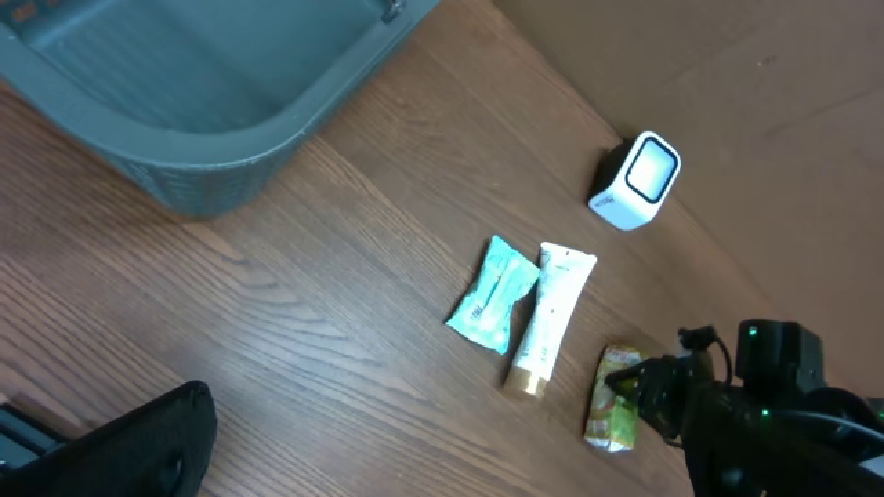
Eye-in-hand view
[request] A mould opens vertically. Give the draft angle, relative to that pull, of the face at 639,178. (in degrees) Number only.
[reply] 72
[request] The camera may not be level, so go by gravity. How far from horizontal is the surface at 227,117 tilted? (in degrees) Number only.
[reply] 0
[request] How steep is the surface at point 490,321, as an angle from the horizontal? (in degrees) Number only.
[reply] 11
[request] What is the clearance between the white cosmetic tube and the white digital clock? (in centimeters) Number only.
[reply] 8.9
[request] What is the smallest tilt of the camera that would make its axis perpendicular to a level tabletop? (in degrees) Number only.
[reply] 28
